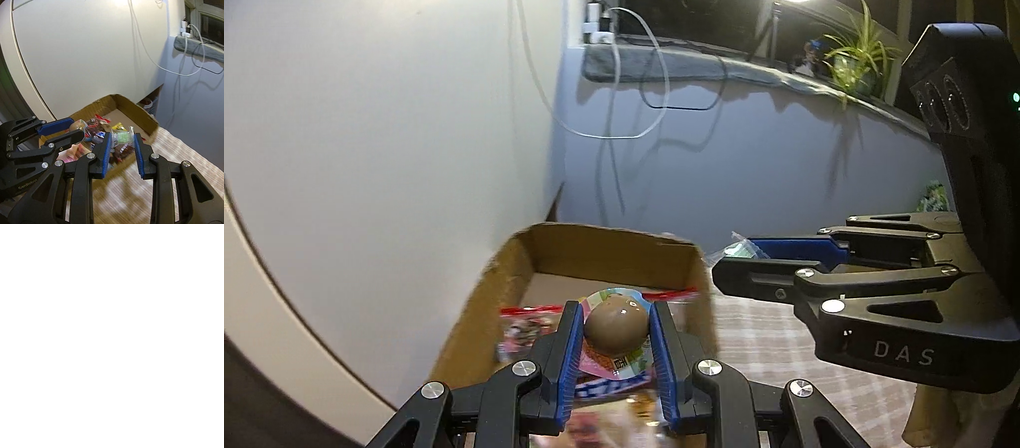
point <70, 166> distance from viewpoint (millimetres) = 71
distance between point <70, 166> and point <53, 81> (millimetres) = 236
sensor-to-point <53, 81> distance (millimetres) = 236
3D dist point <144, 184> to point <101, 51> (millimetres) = 355
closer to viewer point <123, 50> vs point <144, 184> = point <144, 184>
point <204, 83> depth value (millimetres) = 381
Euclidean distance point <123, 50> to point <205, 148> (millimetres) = 835
